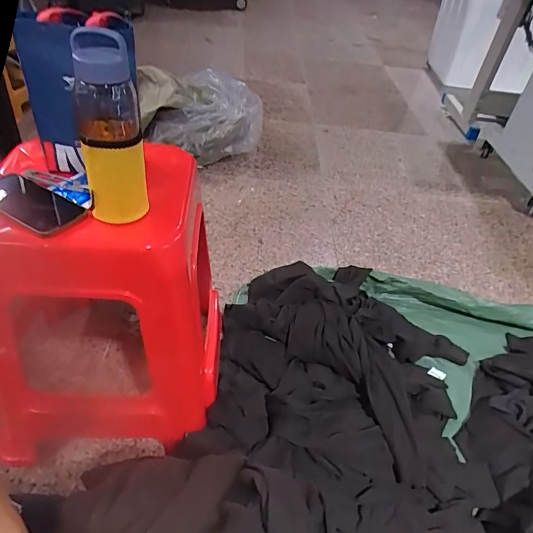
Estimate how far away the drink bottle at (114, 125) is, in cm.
53.6
